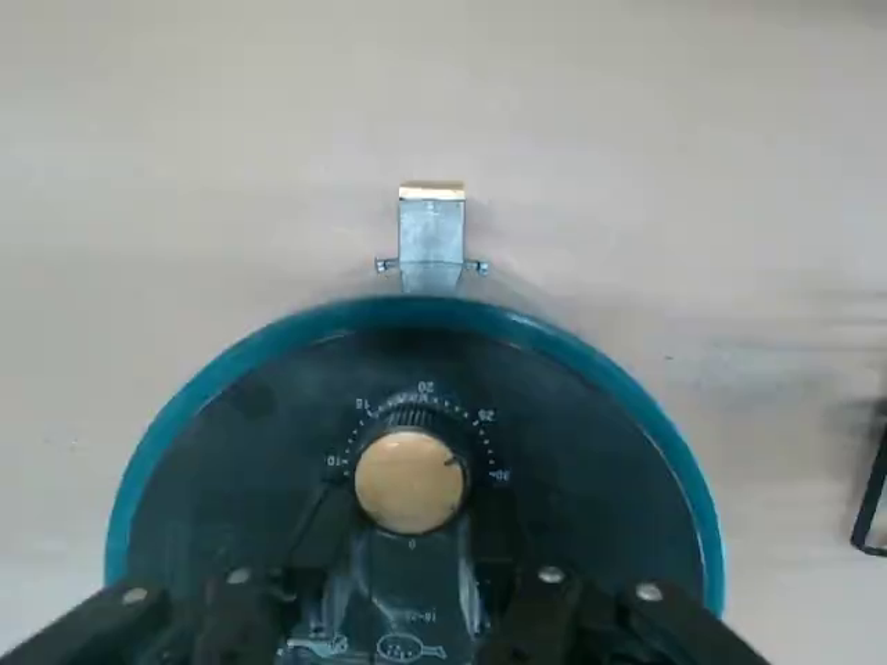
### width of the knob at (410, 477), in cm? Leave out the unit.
3.1

